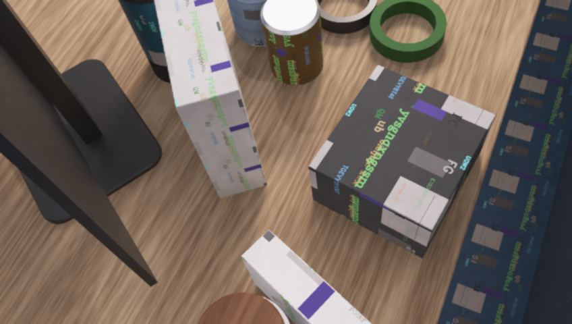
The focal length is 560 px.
how far away is point x=54, y=117 from the camera in this shot
[millimeters] Format: JSON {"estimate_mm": 599}
Who's farther from the camera here, the box near x=209, y=94 or the monitor near x=53, y=148? Format: JSON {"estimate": "box"}
Please identify which of the can near x=293, y=40 and point x=461, y=266 is nearest the camera. Format: JSON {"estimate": "can near x=293, y=40"}
What's the z-distance of point x=280, y=253 from the camera (millimeters)? Format: JSON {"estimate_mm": 546}
Compared with point x=3, y=55, is point x=38, y=58 farther from the camera? Format: JSON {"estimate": true}
Need depth of point x=1, y=131 from the camera. [millimeters] Format: JSON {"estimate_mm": 304}
Distance of point x=328, y=221 from the lens (millimeters)? Format: JSON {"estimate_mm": 663}
How much distance lies between the box near x=209, y=94 and the can near x=293, y=40, point to point (millimeters)? Format: JSON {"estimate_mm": 197}
